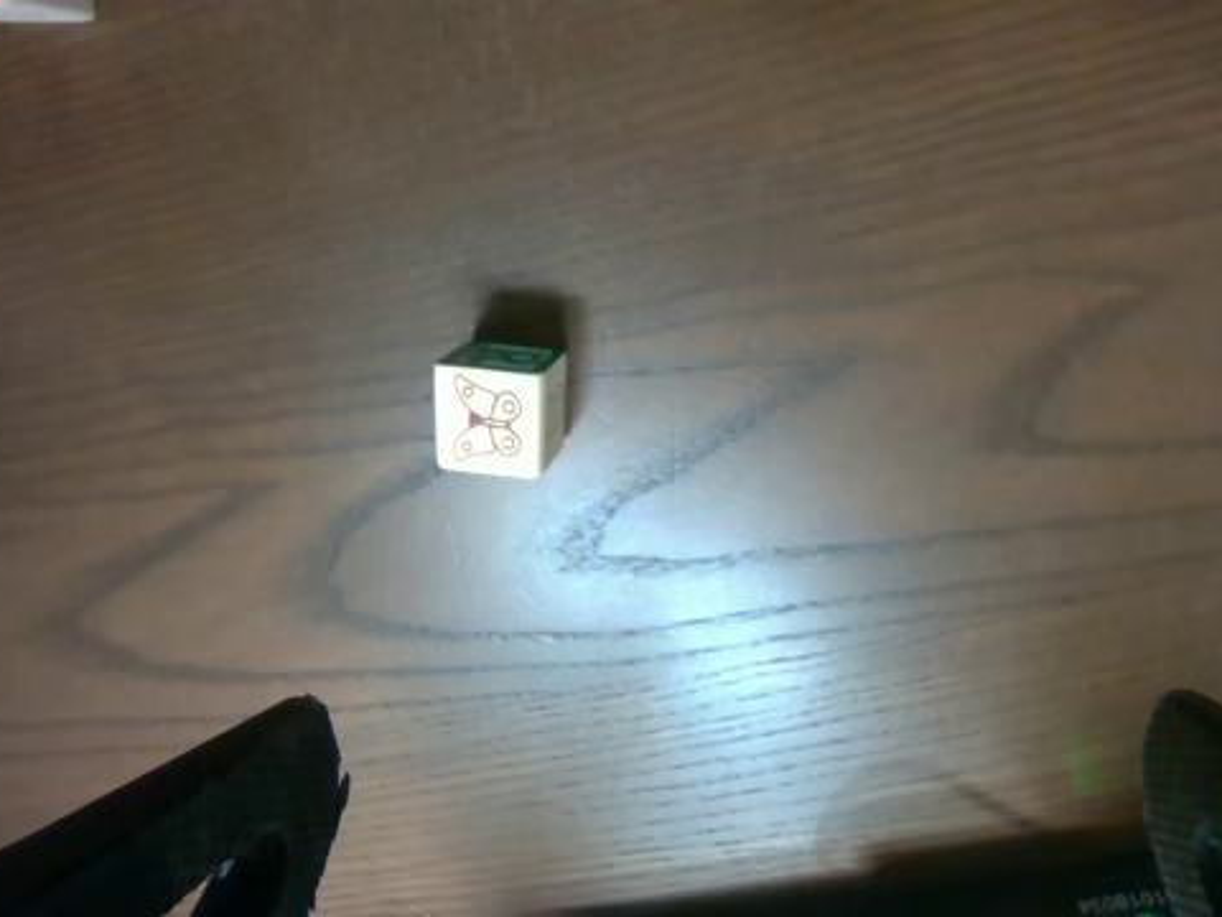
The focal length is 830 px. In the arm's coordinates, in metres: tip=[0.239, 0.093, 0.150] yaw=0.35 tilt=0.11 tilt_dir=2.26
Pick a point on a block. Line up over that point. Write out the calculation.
Block: pixel (500, 380)
Going straight down, the gripper lands at: (751, 399)
Offset right in the picture: about -0.066 m
Offset up in the picture: about 0.011 m
Picture right, in the arm's axes = (cos(yaw), sin(yaw)) = (cos(0.35), sin(0.35)) = (0.939, 0.343)
Picture up, in the arm's axes = (-sin(yaw), cos(yaw)) = (-0.343, 0.939)
Move = offset right * picture right + offset up * picture up = -0.066 * (0.939, 0.343) + 0.011 * (-0.343, 0.939) = (-0.066, -0.012) m
Target = tip + move = (0.239, 0.093) + (-0.066, -0.012) = (0.173, 0.081) m
Distance to move = sqrt((-0.066)^2 + (-0.012)^2) = 0.067 m
Lined up before moving (within 0.02 m)? 0.067 >= 0.02, so no
